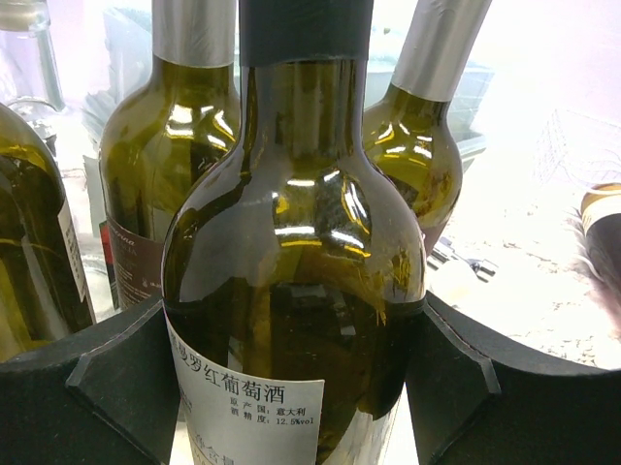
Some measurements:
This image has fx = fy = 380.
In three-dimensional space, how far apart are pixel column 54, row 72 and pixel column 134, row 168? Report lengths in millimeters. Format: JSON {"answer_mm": 112}
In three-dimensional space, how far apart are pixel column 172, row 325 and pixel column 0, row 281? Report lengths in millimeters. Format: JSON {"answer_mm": 71}
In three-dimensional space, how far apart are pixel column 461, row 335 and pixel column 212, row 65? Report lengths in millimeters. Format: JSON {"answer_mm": 120}
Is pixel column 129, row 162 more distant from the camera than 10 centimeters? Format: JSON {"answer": true}
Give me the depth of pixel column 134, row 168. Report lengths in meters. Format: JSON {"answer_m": 0.147}
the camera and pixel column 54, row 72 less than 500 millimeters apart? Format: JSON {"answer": true}
